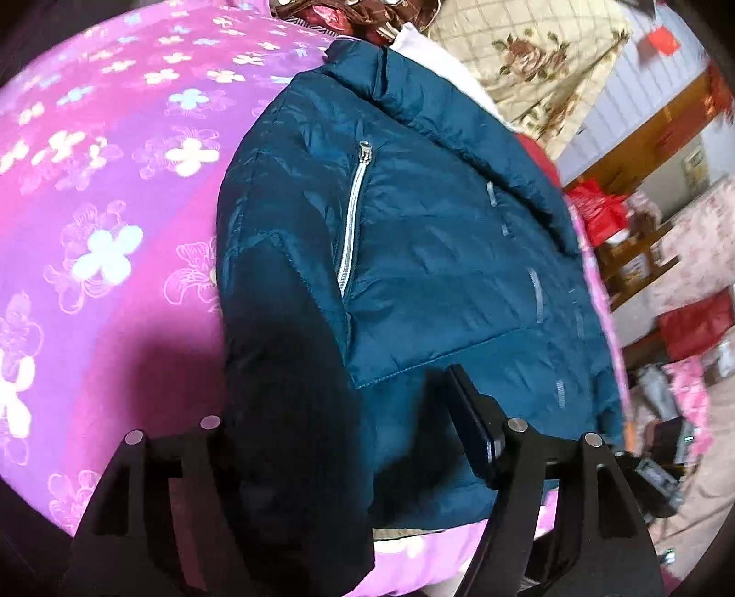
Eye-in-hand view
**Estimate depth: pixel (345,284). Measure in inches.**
5.4 inches

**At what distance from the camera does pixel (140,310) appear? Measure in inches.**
4.1 inches

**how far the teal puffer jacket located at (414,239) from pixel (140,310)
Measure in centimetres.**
16.3 centimetres

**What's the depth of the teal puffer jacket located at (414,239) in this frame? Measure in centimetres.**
17.9 centimetres

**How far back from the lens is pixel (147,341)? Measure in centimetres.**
10.0 centimetres

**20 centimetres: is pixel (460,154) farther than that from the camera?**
Yes

